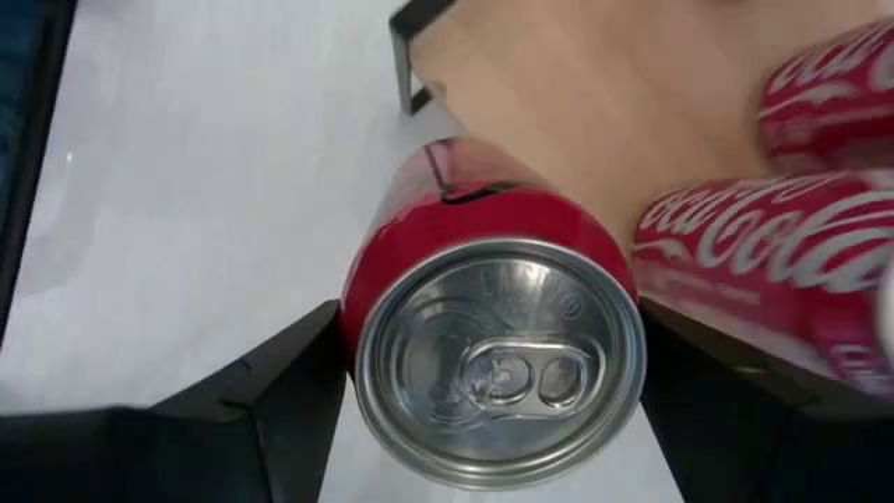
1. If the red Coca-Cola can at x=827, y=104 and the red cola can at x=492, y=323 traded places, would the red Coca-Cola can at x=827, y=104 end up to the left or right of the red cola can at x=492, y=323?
left
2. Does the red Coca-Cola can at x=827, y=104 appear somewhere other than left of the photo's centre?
yes
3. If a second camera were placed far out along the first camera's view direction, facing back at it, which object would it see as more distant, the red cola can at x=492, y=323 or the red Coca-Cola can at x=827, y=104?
the red cola can
